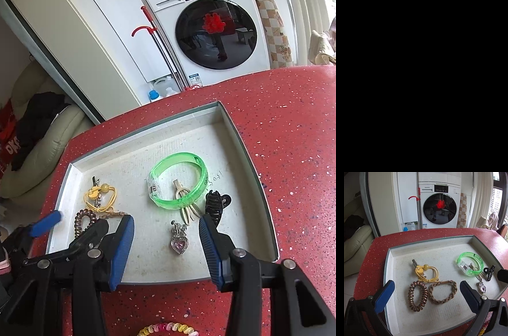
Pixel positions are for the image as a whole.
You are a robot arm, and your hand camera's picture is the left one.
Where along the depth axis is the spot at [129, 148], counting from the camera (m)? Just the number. 0.288
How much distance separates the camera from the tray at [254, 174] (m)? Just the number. 0.152
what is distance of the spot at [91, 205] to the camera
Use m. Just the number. 0.230
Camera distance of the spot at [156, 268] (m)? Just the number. 0.164
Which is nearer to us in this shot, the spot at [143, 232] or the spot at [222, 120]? spot at [143, 232]
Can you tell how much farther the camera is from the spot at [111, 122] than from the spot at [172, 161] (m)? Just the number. 0.176
